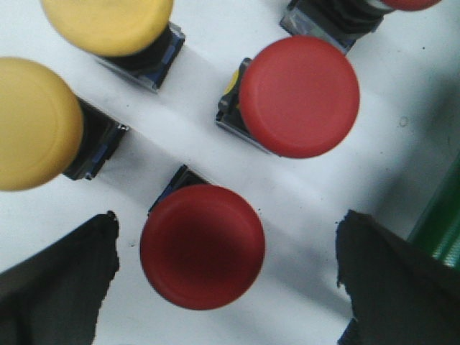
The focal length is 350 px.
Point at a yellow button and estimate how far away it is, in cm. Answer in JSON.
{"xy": [40, 111], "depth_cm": 9.9}
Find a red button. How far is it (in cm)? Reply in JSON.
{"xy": [203, 242], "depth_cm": 10.6}
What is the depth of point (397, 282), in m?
0.082
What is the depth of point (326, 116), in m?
0.109
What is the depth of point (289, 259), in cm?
18.7
